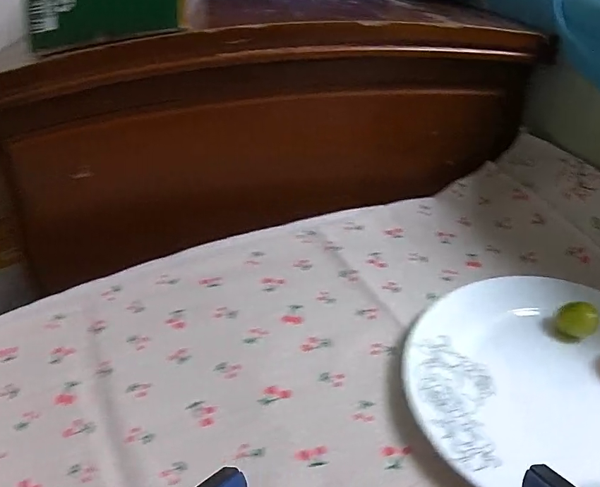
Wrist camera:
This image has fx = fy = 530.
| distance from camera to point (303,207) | 0.459m |
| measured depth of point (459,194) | 0.451m |
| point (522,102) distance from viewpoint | 0.451m |
